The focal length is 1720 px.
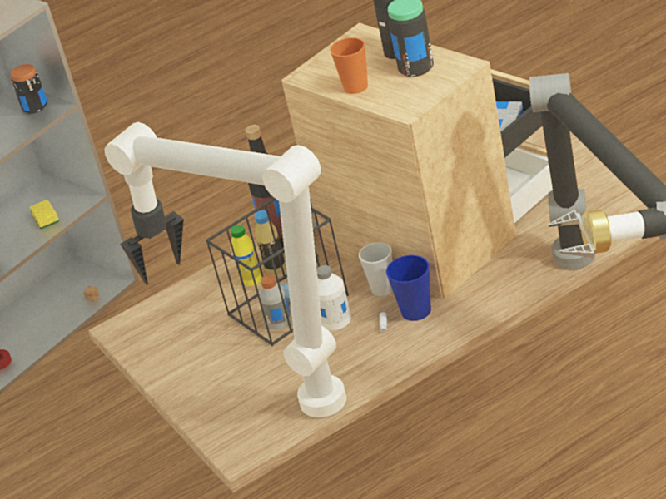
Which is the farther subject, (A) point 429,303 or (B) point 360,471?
(B) point 360,471

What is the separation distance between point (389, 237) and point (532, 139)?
1.821ft

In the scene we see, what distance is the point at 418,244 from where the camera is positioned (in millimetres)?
3429

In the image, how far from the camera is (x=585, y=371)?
444.4 cm

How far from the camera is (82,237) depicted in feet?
16.950

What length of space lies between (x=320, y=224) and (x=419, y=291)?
236 millimetres

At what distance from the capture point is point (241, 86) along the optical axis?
231.91 inches

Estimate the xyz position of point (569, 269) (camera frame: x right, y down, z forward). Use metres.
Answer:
(0.478, 0.041, 3.479)

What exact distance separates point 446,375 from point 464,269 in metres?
1.074

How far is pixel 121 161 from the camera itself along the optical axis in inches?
124.05

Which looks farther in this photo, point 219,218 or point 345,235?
point 219,218

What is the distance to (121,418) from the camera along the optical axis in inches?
182.63

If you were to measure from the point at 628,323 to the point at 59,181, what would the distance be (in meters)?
1.695

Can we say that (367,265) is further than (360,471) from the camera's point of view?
No

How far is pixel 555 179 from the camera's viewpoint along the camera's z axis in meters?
3.344

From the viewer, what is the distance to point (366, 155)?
3374 mm

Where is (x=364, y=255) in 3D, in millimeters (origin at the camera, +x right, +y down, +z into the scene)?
(64, 13, 3511)
